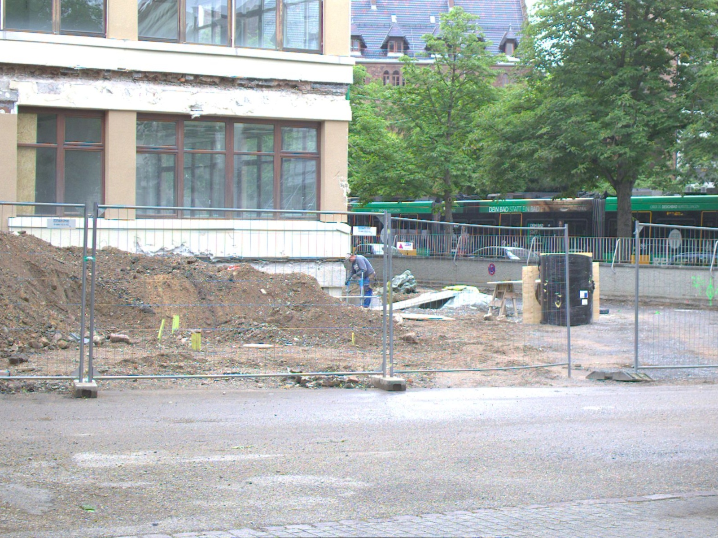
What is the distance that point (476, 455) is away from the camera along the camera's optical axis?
12.0 meters

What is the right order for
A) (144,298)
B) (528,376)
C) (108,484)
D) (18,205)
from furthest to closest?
(18,205)
(144,298)
(528,376)
(108,484)

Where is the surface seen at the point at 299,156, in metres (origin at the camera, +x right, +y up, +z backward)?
(-1.50, 2.83, -38.93)

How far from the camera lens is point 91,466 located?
10917 mm

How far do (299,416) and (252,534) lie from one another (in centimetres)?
626

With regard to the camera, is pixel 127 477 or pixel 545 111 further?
pixel 545 111

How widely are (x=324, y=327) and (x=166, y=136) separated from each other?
63.8 feet

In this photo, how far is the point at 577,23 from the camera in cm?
4899

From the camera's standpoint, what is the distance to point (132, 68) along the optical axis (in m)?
36.4

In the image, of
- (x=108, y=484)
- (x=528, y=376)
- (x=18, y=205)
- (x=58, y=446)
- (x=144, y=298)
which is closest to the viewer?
(x=108, y=484)

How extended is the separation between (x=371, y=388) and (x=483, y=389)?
1.30 m

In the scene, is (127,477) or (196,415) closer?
(127,477)

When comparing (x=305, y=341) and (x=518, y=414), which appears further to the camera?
(x=305, y=341)

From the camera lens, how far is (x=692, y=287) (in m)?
41.8

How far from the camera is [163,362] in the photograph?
19369 mm

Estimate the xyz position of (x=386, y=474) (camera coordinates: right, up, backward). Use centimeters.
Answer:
(19, -144, -1084)

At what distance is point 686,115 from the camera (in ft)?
165

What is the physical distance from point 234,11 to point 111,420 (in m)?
31.8

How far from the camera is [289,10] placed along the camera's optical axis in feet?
127

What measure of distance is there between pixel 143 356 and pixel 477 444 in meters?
8.10

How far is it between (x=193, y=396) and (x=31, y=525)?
26.0ft

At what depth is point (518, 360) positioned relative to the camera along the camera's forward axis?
2176 cm

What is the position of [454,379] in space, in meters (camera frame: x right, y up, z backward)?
(1.18, -1.36, -19.04)
